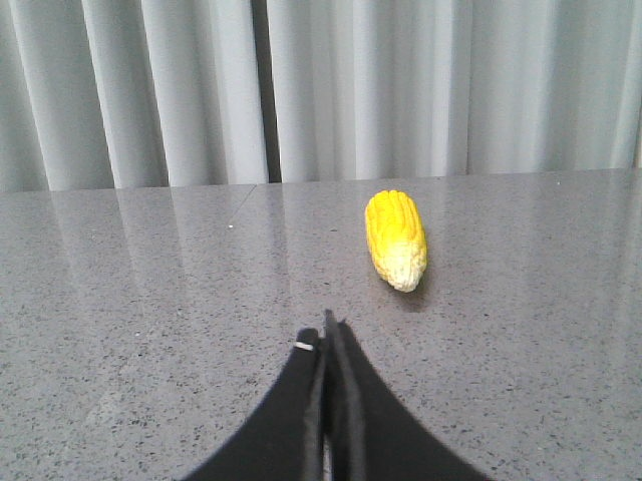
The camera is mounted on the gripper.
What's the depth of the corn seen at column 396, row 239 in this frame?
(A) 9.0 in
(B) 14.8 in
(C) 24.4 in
B
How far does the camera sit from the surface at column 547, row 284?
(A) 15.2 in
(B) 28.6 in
A
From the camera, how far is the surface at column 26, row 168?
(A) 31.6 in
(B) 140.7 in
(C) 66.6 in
A
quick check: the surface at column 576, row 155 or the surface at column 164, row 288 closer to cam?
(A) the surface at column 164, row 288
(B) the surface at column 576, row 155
A
